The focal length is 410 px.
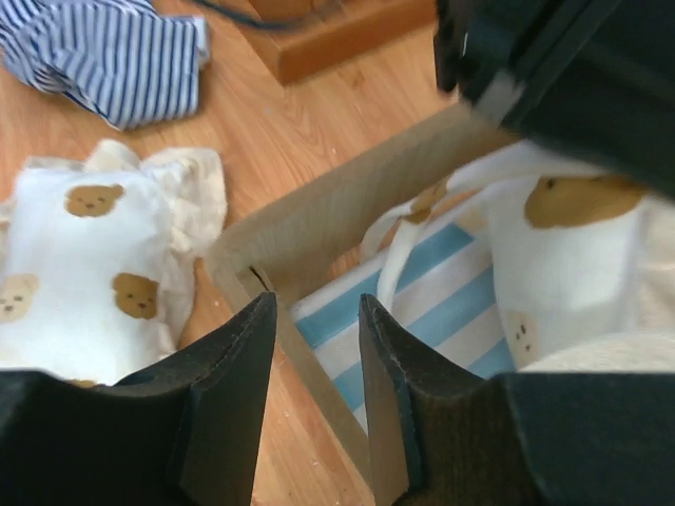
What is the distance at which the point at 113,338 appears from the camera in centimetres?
26.6

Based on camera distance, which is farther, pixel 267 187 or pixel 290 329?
pixel 267 187

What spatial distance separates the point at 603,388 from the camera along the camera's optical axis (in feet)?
0.108

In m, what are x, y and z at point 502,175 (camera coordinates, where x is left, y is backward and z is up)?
(-0.064, -0.155, 0.028)

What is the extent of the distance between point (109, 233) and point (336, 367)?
0.621ft

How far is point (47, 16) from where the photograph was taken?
1.194ft

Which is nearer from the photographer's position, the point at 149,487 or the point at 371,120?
the point at 149,487

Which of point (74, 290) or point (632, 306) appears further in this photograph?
point (74, 290)

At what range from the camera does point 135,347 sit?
0.271 metres

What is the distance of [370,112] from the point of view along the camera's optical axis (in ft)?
1.402

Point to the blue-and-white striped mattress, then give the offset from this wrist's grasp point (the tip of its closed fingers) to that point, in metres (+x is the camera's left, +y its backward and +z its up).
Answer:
[432,306], offset (-0.066, -0.100, -0.015)

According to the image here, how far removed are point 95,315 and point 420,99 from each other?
0.364 meters

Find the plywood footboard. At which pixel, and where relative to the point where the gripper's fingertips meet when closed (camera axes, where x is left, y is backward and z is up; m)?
(317,226), offset (0.003, -0.079, 0.033)

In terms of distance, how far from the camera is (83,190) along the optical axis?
30.5 centimetres

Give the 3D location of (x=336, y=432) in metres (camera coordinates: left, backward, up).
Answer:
(-0.001, -0.190, -0.085)

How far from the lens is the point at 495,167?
15.6 centimetres

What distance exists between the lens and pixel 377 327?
10.8 cm

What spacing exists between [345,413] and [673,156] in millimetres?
160

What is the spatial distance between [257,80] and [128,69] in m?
0.126
